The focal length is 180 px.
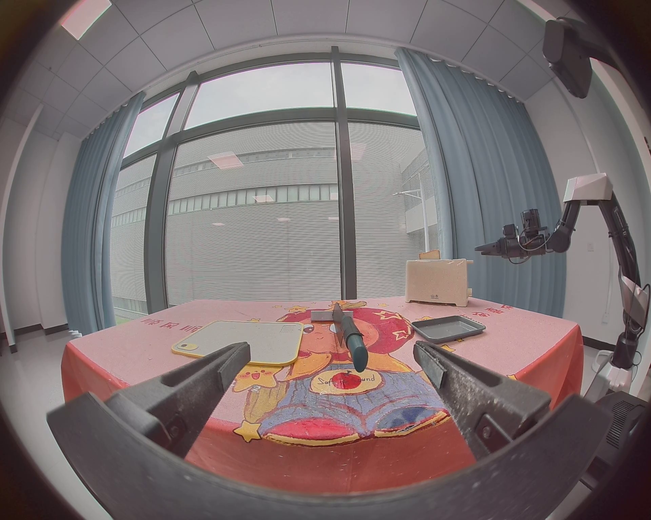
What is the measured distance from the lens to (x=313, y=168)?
3.675 feet

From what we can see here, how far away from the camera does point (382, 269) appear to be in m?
1.08

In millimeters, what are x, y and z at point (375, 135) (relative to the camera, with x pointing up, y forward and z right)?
(897, 1096, 370)

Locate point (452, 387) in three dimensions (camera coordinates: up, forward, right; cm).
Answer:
(-5.7, 5.7, 5.7)

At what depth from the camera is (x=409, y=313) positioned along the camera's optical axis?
48.4 centimetres

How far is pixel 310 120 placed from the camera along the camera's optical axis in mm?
1107

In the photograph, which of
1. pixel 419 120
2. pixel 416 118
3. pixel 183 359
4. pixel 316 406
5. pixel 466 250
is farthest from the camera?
pixel 416 118

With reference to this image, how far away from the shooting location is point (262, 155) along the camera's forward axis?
1.12 meters

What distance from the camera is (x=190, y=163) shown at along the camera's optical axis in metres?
1.12

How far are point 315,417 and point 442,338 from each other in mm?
267

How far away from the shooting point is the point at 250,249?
3.656 feet

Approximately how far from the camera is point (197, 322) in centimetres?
41.4

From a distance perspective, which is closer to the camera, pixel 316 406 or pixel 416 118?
pixel 316 406

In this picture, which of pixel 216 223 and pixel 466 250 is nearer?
pixel 466 250

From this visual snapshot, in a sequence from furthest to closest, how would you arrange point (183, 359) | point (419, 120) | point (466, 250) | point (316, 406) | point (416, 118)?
point (416, 118)
point (419, 120)
point (466, 250)
point (183, 359)
point (316, 406)

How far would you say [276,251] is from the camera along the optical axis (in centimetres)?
111.6

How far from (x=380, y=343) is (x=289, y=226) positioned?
940mm

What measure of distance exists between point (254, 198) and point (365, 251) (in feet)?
2.65

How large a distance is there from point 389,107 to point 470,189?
922 millimetres

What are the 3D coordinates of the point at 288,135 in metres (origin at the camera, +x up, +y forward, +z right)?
(0.905, 1.118, -0.259)

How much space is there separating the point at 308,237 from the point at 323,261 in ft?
0.59

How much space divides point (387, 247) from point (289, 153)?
92.6 centimetres

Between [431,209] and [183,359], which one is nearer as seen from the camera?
[183,359]
